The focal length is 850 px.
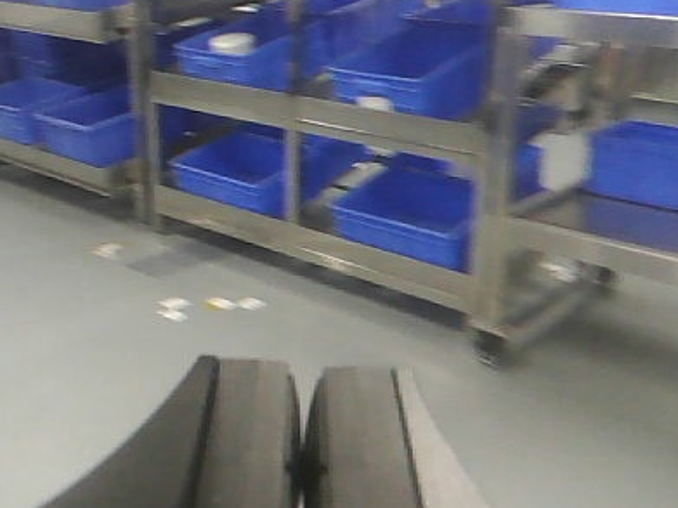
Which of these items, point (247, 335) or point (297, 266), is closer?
point (247, 335)

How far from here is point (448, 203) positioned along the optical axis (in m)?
2.48

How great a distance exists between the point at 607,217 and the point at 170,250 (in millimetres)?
1373

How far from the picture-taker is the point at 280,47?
2517mm

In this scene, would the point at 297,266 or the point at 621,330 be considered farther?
the point at 297,266

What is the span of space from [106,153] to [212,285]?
2.259 feet

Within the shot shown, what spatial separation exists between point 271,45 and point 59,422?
123.4 cm

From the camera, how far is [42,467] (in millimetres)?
1727

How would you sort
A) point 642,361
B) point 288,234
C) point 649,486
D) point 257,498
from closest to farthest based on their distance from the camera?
point 257,498, point 649,486, point 642,361, point 288,234

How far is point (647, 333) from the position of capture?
2322mm

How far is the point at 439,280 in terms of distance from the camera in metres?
2.24

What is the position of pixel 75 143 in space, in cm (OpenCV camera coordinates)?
(-90.1, -38.0, 287.4)

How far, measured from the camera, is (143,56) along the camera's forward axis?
268.9 centimetres

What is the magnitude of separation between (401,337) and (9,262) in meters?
1.28

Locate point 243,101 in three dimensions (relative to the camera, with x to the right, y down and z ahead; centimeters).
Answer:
(-28.0, -45.0, 249.1)

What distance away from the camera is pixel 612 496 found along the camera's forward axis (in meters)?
1.71

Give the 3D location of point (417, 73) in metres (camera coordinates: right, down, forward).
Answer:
(0.225, -0.522, 2.474)

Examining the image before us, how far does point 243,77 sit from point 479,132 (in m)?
0.79

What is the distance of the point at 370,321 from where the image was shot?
7.697 feet

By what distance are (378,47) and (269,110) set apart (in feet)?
1.17

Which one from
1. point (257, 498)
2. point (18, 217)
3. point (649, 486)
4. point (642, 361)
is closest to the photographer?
point (257, 498)

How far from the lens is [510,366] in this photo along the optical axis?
2148 mm

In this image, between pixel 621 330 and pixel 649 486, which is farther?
pixel 621 330
